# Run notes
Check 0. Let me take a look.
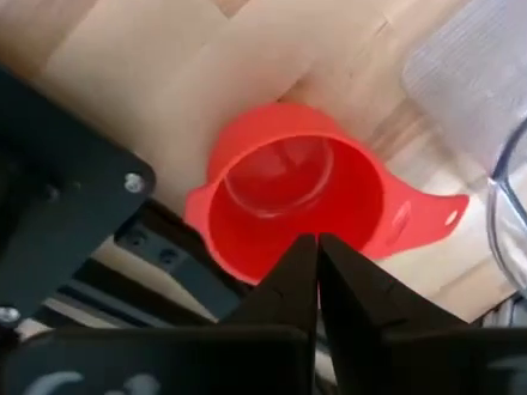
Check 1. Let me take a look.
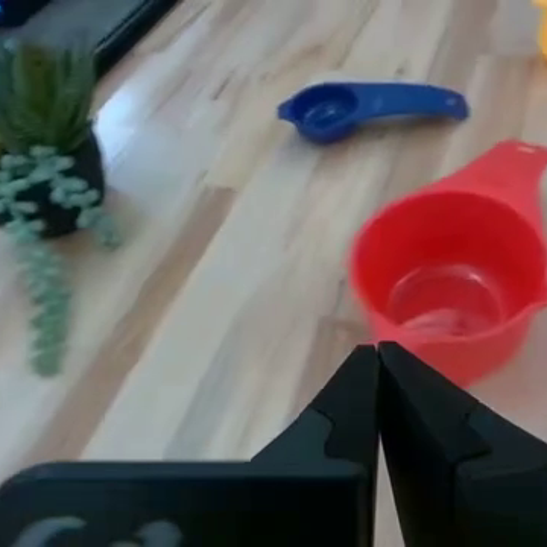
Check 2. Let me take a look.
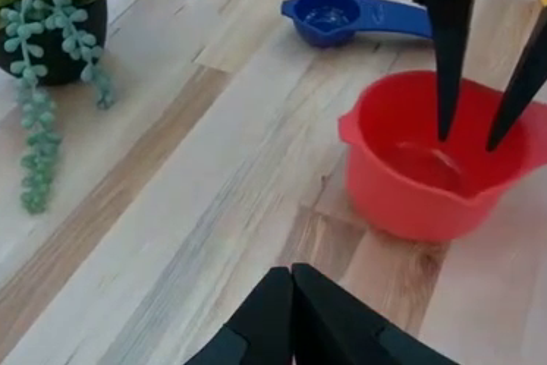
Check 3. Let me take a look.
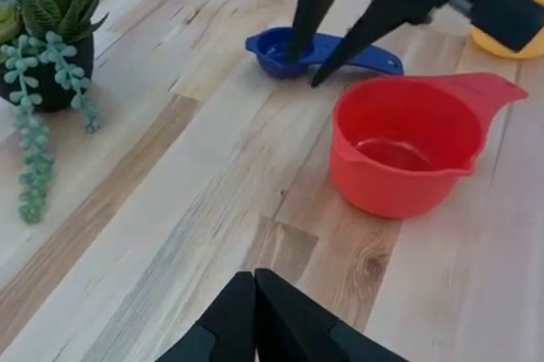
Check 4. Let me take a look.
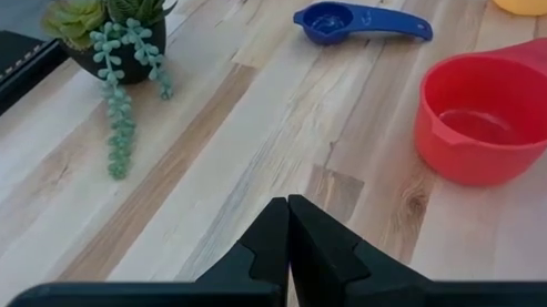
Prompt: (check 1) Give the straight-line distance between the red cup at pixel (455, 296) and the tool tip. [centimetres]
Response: Roughly 14.7 centimeters.

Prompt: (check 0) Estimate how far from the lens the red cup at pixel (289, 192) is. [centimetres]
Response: Depth: 22.3 centimeters.

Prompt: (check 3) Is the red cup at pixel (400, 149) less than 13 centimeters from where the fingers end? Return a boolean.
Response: false

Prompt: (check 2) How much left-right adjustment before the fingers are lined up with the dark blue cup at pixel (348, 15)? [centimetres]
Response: It comes to 6.7 centimeters right.

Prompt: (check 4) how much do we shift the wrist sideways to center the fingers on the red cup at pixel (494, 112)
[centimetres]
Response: 17.1 centimeters right or so.

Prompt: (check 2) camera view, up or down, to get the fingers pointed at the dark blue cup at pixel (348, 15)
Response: Move up in the image.

